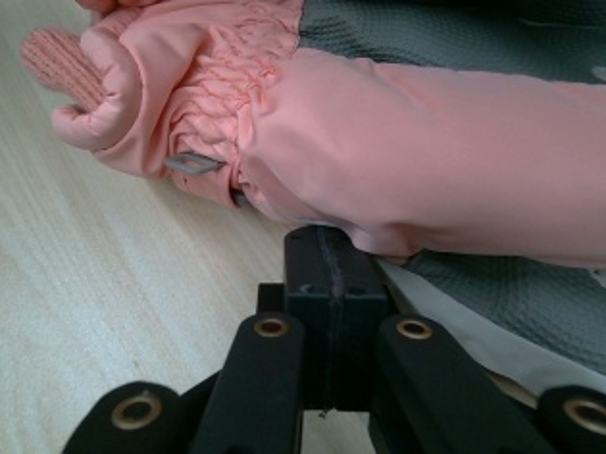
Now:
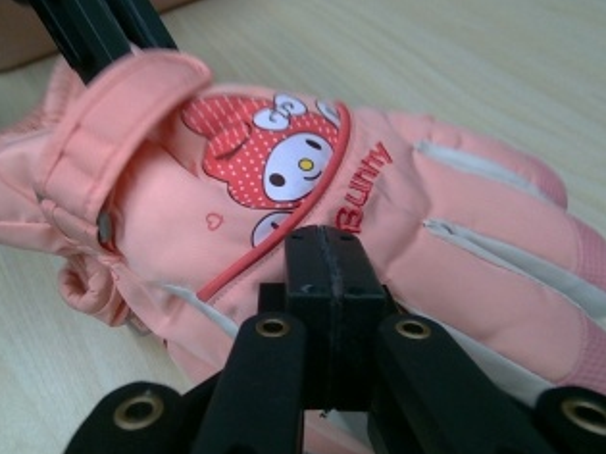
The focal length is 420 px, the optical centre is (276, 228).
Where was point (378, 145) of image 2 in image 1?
out of view
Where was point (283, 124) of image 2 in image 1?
out of view
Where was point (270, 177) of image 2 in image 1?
out of view
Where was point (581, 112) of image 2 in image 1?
out of view
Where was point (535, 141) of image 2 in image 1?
out of view
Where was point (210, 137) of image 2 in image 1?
out of view
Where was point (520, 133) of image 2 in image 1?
out of view
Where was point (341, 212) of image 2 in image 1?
out of view
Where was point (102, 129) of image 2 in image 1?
out of view
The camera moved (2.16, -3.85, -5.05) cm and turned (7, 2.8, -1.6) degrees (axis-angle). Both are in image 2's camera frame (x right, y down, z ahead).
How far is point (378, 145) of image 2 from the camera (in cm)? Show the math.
Same point in image 1: out of view, so can't triangulate
Depth ≈ 11.1 cm
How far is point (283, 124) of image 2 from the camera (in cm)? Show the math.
Same point in image 1: out of view, so can't triangulate
Depth ≈ 10.9 cm
